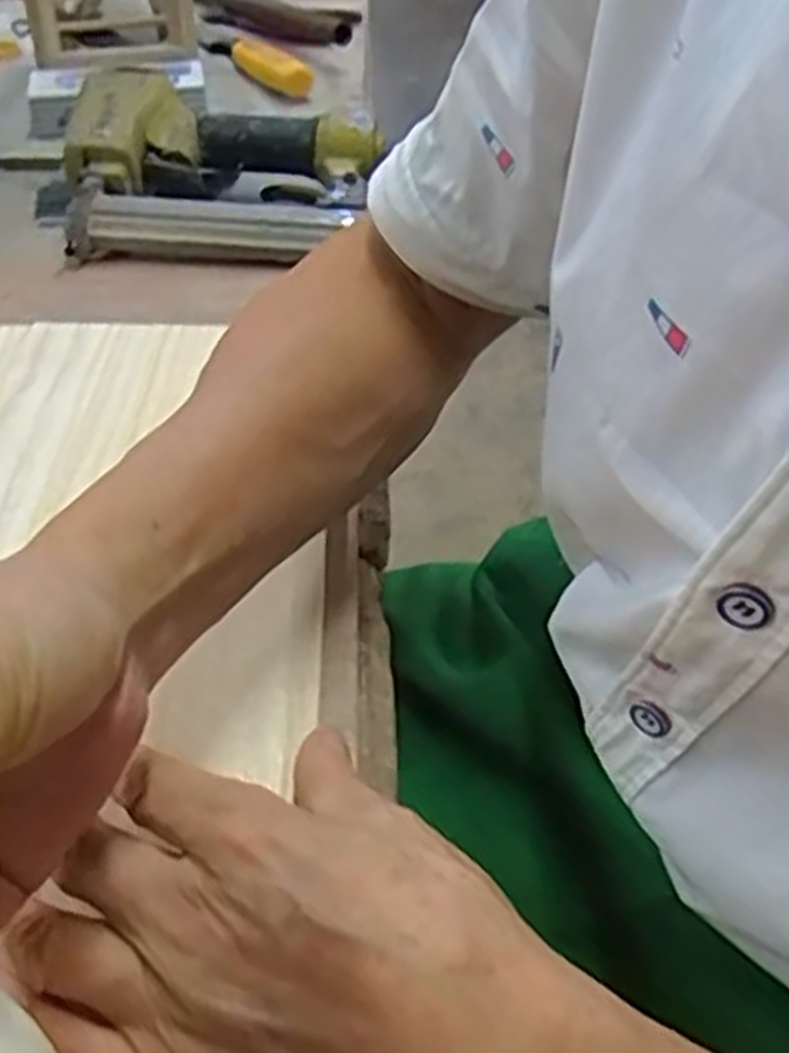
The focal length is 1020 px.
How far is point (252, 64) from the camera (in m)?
0.818
